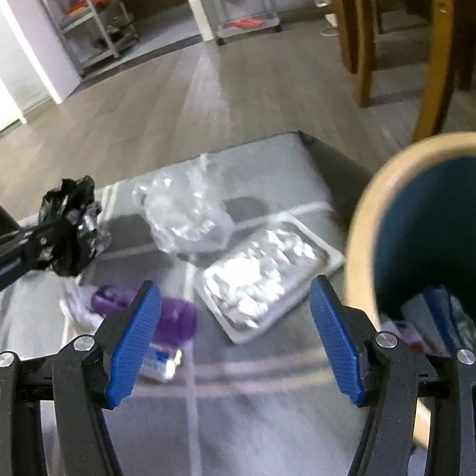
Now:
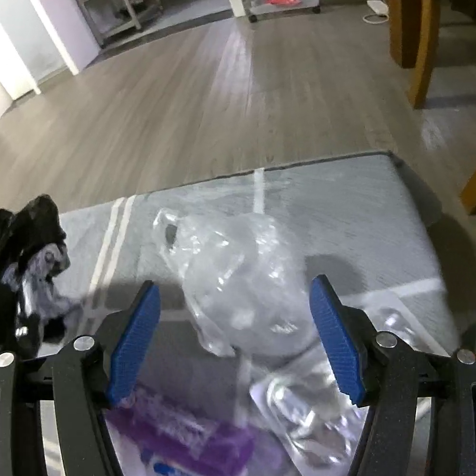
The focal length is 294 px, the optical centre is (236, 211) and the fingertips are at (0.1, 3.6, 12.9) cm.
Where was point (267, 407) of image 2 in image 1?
[204, 291]
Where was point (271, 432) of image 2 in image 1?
[208, 310]
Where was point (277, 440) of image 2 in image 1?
[212, 315]
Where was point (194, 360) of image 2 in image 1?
[158, 271]
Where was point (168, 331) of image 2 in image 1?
[141, 259]
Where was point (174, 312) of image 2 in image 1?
[146, 245]
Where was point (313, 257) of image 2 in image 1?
[235, 199]
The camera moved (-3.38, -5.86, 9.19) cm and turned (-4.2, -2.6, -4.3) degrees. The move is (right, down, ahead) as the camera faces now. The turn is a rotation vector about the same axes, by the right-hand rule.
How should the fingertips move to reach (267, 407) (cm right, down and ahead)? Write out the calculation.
Same point in image 1: (204, 291)
Lens distortion: too large to triangulate
Depth ~ 12.9 cm
Right of the camera ~ 1.6 cm
Down from the camera ~ 10.3 cm
From the fingertips = (right, down, depth) - fingertips = (1.6, 10.3, 12.9) - (0.1, 3.6, 12.9) = (1.5, 6.7, 0.0) cm
Between the fingers? no
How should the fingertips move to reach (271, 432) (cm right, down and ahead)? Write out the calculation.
Same point in image 1: (208, 310)
Lens distortion: too large to triangulate
Depth ~ 11.9 cm
Right of the camera ~ 1.8 cm
Down from the camera ~ 11.4 cm
From the fingertips = (right, down, depth) - fingertips = (1.8, 11.4, 11.9) - (0.1, 3.6, 12.9) = (1.7, 7.8, -1.0) cm
Between the fingers? no
